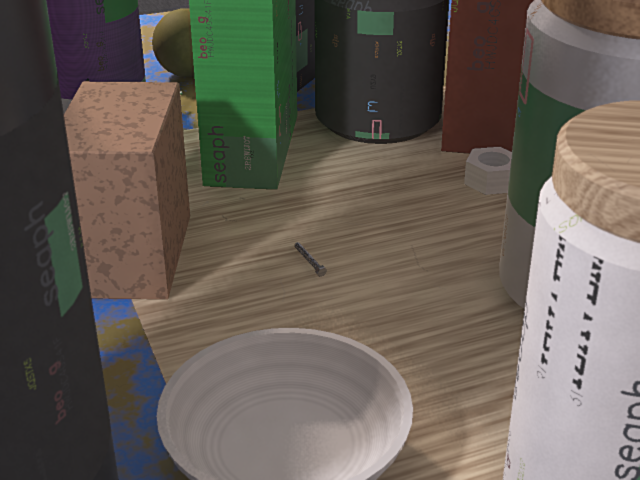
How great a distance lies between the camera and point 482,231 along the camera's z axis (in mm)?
482

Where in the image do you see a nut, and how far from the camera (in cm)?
(488, 170), 50.5 cm

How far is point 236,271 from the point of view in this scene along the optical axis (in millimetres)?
453

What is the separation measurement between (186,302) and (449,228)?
0.135m

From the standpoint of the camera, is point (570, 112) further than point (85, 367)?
Yes

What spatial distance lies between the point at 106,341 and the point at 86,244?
0.042 meters

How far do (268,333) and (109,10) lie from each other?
0.263 metres

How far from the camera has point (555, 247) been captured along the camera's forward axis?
263 millimetres

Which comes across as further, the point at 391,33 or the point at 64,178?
the point at 391,33

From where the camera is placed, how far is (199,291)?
17.31 inches

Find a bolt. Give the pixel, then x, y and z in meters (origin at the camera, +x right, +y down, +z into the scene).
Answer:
[311, 260], at (-0.004, 0.009, 0.454)

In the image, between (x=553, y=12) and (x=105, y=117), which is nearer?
(x=553, y=12)

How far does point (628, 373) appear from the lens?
0.261 m

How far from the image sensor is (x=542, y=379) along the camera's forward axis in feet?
0.930

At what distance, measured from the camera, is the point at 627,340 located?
0.842 feet

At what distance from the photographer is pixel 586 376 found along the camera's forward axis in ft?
0.881

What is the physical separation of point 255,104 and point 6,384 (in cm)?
26.8

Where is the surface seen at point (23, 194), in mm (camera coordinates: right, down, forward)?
(-69, -11, 233)

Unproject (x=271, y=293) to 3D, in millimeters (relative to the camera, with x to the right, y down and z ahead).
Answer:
(-21, 23, 438)
